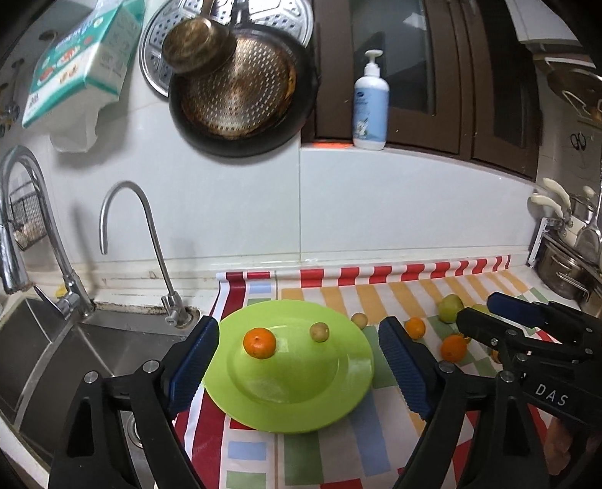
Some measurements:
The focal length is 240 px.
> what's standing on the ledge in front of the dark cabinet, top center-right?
blue and white pump bottle
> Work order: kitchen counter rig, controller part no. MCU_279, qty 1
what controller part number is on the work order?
The controller part number is MCU_279.
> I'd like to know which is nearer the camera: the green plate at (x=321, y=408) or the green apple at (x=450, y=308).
the green plate
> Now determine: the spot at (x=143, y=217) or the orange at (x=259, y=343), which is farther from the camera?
the spot at (x=143, y=217)
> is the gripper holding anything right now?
no, nothing between the jaws
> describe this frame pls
A kitchen counter with a green plate and some fruit on a striped, multicolored cloth, a sink with two faucets on the left, pans hanging on the wall, and black gripper parts in the foreground.
